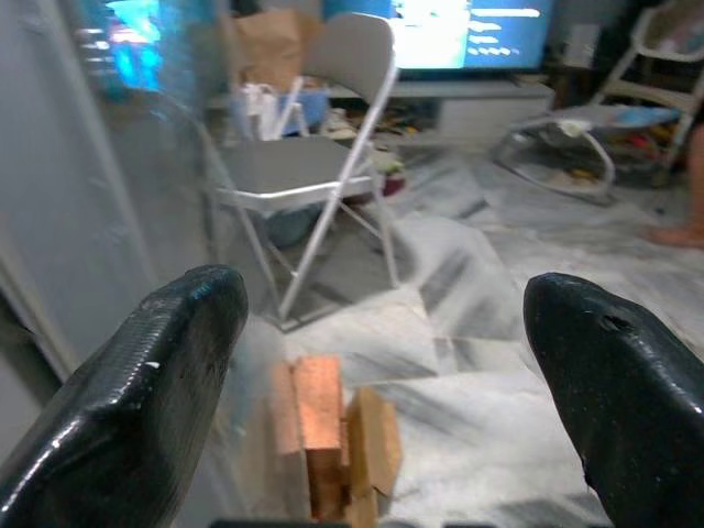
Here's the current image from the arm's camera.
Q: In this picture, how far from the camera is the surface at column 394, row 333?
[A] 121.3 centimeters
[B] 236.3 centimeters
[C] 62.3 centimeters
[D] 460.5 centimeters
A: [A] 121.3 centimeters
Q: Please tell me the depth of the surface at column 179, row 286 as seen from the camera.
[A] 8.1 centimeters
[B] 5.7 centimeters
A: [A] 8.1 centimeters
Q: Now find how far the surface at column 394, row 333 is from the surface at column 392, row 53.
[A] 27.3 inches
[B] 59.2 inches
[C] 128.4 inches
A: [A] 27.3 inches
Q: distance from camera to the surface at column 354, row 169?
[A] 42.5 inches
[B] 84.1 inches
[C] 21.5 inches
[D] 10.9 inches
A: [A] 42.5 inches
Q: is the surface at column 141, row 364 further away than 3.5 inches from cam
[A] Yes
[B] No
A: [B] No
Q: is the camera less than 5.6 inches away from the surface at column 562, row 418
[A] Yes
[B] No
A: [A] Yes
